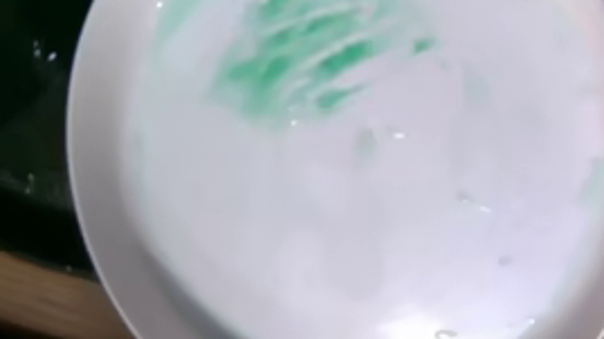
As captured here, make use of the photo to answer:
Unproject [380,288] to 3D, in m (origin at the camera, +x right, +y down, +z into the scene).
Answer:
(0.026, 0.039, 0.237)

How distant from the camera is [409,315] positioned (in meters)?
0.234

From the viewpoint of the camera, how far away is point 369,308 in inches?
9.48

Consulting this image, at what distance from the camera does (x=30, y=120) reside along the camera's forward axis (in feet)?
0.942

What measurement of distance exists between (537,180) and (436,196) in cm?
3.2

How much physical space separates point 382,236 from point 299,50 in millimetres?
65

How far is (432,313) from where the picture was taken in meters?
0.230

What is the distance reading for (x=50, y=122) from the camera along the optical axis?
284 millimetres

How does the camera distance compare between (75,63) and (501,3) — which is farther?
(75,63)

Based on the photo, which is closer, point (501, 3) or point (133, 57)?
point (501, 3)

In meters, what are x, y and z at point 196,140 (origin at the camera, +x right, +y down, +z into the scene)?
(-0.035, -0.010, 0.255)

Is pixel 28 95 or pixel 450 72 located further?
pixel 28 95

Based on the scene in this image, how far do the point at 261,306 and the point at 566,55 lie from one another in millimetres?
134

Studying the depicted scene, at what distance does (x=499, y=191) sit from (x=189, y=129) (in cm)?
10.7

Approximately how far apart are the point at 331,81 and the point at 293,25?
0.021 meters

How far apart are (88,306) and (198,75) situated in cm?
12.8

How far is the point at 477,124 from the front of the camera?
213 millimetres

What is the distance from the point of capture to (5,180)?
29.9cm

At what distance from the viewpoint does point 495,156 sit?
0.212m

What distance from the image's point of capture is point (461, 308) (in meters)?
0.224

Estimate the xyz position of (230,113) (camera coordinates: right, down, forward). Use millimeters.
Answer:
(-23, -18, 248)
